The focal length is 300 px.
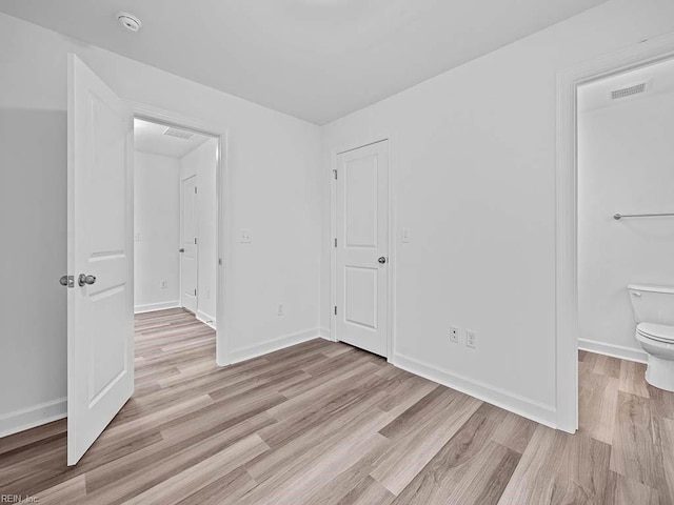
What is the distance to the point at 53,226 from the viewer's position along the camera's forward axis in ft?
6.10

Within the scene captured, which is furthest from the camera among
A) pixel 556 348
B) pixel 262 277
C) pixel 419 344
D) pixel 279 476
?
pixel 262 277

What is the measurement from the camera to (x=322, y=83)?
248cm

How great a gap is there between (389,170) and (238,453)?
92.3 inches

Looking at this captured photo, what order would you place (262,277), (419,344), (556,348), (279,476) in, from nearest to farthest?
(279,476) → (556,348) → (419,344) → (262,277)

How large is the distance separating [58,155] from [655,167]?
4647 mm

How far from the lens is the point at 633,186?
2.73 meters

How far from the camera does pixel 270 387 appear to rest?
2.24 m

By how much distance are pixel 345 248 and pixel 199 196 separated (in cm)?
255

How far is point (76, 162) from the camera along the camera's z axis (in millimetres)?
1439

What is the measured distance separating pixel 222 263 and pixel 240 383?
1029 millimetres

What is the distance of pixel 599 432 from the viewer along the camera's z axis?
1.68 m

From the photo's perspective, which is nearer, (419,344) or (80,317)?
(80,317)

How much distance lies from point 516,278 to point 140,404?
2.65 metres

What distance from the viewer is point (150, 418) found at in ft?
6.06

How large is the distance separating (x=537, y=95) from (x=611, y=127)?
1.72 metres

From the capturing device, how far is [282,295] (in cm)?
311

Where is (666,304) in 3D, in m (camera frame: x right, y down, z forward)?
(2.64, 0.42, 2.38)

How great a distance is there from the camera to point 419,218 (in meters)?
2.47

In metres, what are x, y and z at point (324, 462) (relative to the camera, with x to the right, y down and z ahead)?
(-0.06, 1.05, 1.48)

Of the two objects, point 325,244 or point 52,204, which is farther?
point 325,244

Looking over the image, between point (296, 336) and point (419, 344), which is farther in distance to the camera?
point (296, 336)

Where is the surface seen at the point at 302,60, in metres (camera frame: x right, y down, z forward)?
(-0.25, -1.41, 2.17)
